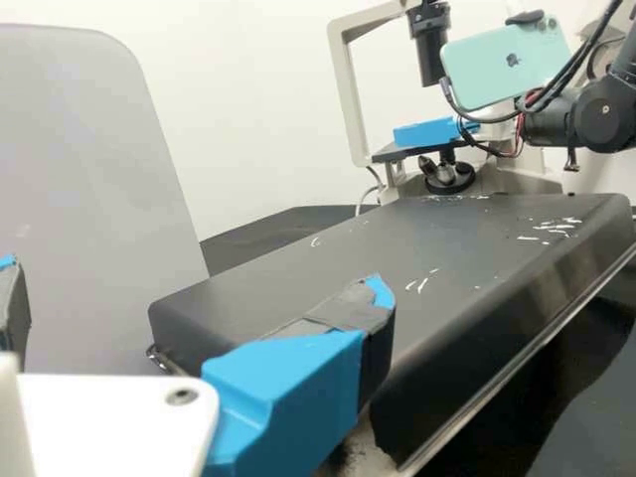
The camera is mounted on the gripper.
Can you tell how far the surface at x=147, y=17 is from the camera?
Roughly 1.037 metres.
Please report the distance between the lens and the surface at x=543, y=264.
Roughly 0.279 metres.
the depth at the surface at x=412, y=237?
Roughly 0.380 metres.
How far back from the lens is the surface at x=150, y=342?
Roughly 0.391 metres.
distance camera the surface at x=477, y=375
Roughly 0.229 metres.
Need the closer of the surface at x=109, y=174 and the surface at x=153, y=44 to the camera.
The surface at x=109, y=174.
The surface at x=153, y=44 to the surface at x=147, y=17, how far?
Roughly 0.059 metres.
